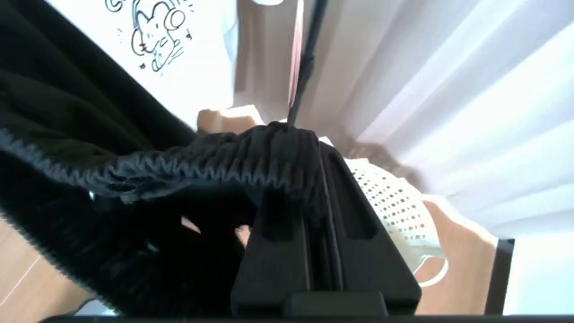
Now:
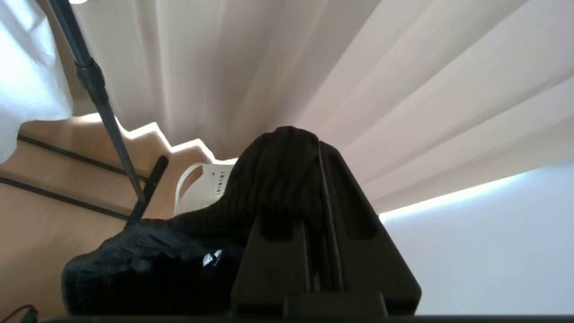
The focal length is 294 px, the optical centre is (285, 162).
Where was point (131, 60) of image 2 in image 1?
[290, 61]
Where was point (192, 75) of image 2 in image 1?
[343, 76]
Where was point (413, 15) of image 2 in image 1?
out of view
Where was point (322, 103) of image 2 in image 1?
[481, 107]
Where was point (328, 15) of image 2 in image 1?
[520, 15]
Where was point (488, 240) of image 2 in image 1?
out of view
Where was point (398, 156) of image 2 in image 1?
[561, 172]
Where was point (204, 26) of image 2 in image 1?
[371, 30]
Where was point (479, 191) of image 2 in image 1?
out of view
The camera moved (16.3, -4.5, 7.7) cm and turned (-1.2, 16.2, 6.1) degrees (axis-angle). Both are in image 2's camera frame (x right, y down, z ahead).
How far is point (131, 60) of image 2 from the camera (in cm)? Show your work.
Match in image 1: (290, 61)
Lens distortion: small
Without the rotation = (290, 61) rotated by (1.2, -16.2, -6.1) degrees = (193, 54)
Disparity in x = 193 - 131 = 62 px
Pixels from centre = 193 - 285 = -92 px
Depth = (focal length · move right - pixels from centre · move ahead) / disparity = (294 · 16.3 - (-92) · 7.7) / 62 = (4792.2 - (-708.4)) / 62 = 5500.6 / 62 = 88.7 cm
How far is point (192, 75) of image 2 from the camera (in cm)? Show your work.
Match in image 1: (343, 76)
Lens distortion: small
Without the rotation = (343, 76) rotated by (1.2, -16.2, -6.1) degrees = (250, 69)
Disparity in x = 250 - 192 = 58 px
Pixels from centre = 250 - 285 = -35 px
Depth = (focal length · move right - pixels from centre · move ahead) / disparity = (294 · 16.3 - (-35) · 7.7) / 58 = (4792.2 - (-269.5)) / 58 = 5061.7 / 58 = 87.3 cm
